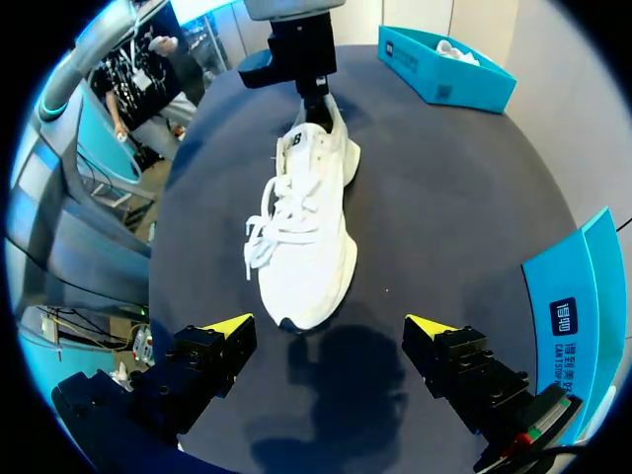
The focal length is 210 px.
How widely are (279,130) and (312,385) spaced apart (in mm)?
437

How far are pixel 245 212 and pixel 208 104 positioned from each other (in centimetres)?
51.0

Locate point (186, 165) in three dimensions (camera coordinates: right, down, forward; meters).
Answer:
(-0.329, -0.177, 0.368)

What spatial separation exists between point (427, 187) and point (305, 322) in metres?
0.26

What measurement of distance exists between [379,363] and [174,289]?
1.070 ft

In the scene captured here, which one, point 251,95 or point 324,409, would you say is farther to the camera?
point 251,95

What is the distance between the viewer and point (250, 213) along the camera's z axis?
300 mm

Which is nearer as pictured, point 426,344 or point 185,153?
point 426,344

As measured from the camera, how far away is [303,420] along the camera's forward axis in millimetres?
191

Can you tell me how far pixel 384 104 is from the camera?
0.38m

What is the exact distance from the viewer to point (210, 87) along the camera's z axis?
546mm

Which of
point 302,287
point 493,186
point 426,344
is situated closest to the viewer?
point 426,344

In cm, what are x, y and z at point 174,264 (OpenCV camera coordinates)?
(-26.6, 3.6, 28.1)

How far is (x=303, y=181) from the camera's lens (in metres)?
0.21

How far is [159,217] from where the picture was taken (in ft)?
1.06

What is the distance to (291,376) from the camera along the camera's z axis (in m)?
0.21

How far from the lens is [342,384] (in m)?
0.21

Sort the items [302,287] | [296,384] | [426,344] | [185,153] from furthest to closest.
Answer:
1. [185,153]
2. [296,384]
3. [302,287]
4. [426,344]

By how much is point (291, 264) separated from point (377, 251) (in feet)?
0.39

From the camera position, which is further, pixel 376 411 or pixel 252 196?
pixel 252 196

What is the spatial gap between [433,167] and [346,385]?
13.90 inches

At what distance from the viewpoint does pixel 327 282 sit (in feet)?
0.63

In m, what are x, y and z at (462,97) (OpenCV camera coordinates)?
(0.336, -0.369, 0.349)
